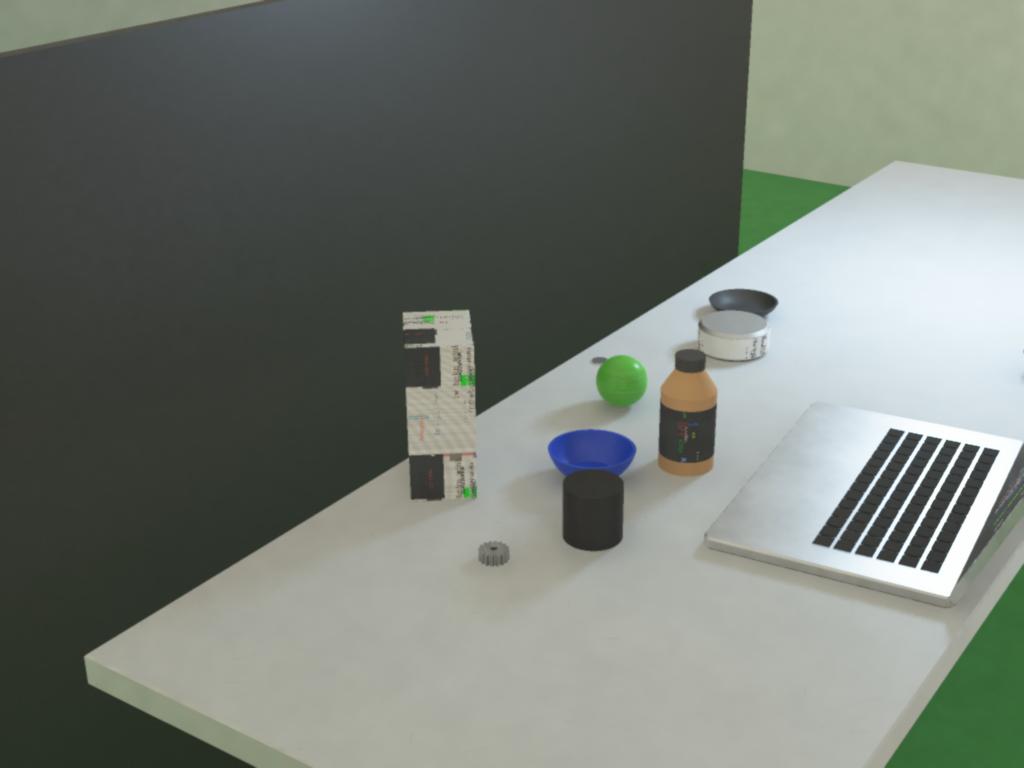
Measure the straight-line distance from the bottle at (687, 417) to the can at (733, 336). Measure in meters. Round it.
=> 0.3
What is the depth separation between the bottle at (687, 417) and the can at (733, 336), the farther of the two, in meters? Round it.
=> 0.3
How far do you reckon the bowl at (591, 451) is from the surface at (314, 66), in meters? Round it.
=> 0.6
